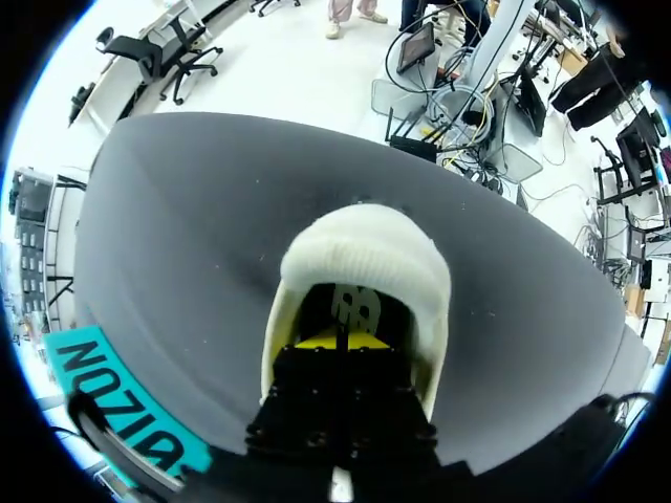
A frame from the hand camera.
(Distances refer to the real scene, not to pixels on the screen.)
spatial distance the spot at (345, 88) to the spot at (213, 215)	1190mm
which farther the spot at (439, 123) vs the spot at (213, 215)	the spot at (439, 123)
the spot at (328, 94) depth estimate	1005mm
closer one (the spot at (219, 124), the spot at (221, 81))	the spot at (219, 124)
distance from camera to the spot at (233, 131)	183mm
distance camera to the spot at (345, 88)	997mm
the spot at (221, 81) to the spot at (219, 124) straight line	1610mm
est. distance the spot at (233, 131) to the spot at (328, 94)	1091mm
